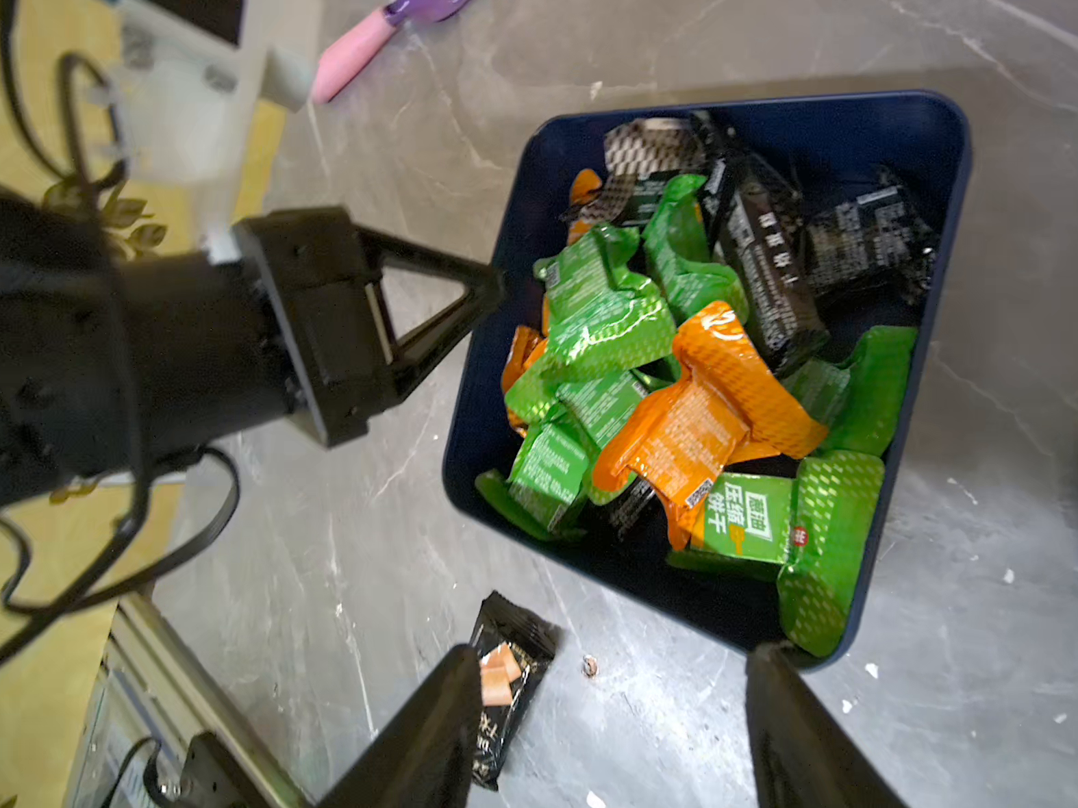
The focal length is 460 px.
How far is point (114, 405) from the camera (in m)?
0.13
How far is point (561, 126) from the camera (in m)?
0.23
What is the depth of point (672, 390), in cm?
18.3
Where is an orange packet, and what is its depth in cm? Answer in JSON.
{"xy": [725, 416], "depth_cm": 17.8}
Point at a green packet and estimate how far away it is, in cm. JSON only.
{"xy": [840, 479], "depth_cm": 16.4}
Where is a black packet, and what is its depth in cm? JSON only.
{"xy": [748, 196], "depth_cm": 17.8}
